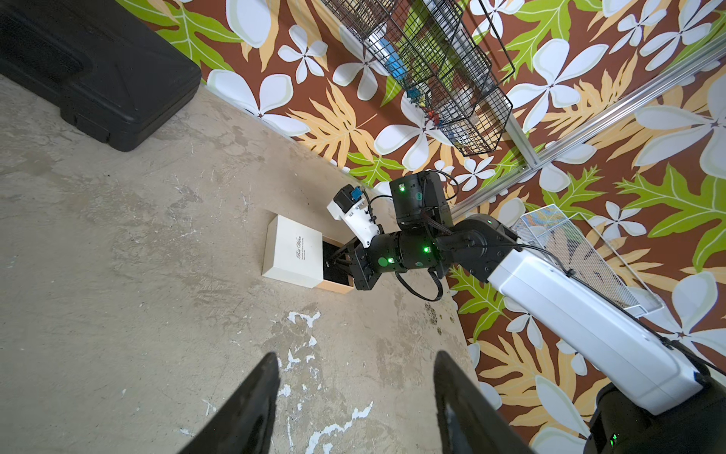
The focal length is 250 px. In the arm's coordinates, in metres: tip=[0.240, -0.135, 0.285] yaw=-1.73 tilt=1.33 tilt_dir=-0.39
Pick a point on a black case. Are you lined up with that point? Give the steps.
Black case: pixel (79, 51)
Spot straight below the gripper: (160, 437)
Offset right in the picture ≈ -0.251 m
Offset up in the picture ≈ 0.307 m
Picture right, in the arm's axes = (cos(yaw), sin(yaw)) = (cos(-1.73), sin(-1.73)) = (-0.159, -0.987)
Picture up, in the arm's axes = (-sin(yaw), cos(yaw)) = (0.987, -0.159)
Move = offset right · picture right + offset up · picture up = -0.251 · (-0.159, -0.987) + 0.307 · (0.987, -0.159) = (0.343, 0.199) m
New position = tip + move = (0.240, -0.135) + (0.343, 0.199) = (0.583, 0.064) m
Length of the move = √(0.343² + 0.199²) = 0.397 m
Lined up (within 0.02 m)? 0.397 ≥ 0.02, so no
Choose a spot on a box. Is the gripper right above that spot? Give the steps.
Box: pixel (296, 243)
Spot straight below the gripper: (160, 437)
Offset right in the picture ≈ 0.074 m
Offset up in the picture ≈ 0.239 m
Picture right, in the arm's axes = (cos(yaw), sin(yaw)) = (cos(-1.73), sin(-1.73)) = (-0.159, -0.987)
Picture up, in the arm's axes = (-sin(yaw), cos(yaw)) = (0.987, -0.159)
Move = offset right · picture right + offset up · picture up = 0.074 · (-0.159, -0.987) + 0.239 · (0.987, -0.159) = (0.224, -0.111) m
New position = tip + move = (0.240, -0.135) + (0.224, -0.111) = (0.464, -0.246) m
Length of the move = √(0.224² + (-0.111)²) = 0.250 m
Lined up (within 0.02 m)? 0.250 ≥ 0.02, so no
